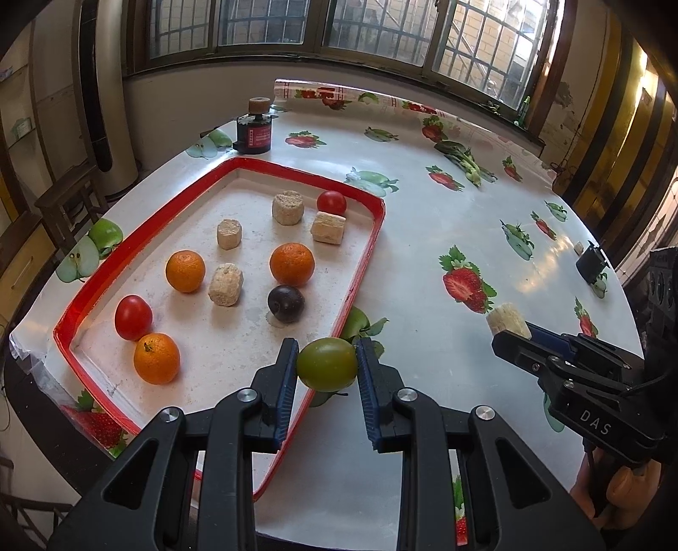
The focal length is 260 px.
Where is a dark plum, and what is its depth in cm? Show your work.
Pixel: (286, 303)
Edges: (270, 292), (301, 314)
Size in the image = √((301 − 270)² + (314 − 292)²) = 38 px
True size ≈ 2.8 cm
Depth = focal length × true size / size in the image = 260 × 2.8 / 38 = 19.2 cm
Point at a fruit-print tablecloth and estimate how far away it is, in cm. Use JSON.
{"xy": [466, 237], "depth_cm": 31.3}
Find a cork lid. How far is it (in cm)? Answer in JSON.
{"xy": [259, 106], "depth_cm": 32.2}
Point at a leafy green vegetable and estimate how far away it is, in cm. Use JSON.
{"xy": [464, 163], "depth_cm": 46.3}
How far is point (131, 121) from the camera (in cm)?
127.8
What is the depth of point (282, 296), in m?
0.19
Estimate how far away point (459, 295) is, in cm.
24.6
